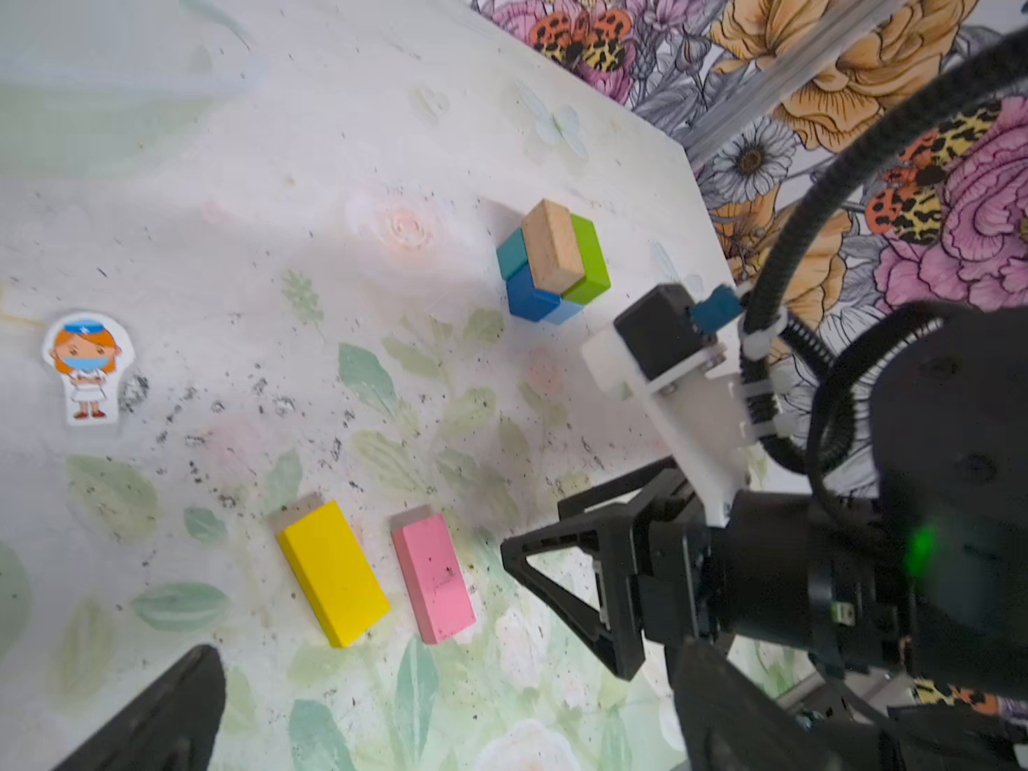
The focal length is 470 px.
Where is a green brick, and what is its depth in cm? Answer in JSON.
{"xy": [593, 284], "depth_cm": 37.5}
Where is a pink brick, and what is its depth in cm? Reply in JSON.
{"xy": [444, 613], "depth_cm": 25.7}
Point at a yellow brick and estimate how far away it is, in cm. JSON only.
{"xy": [323, 552], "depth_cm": 23.3}
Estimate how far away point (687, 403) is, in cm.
19.6
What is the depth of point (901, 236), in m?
0.610
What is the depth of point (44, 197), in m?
0.231
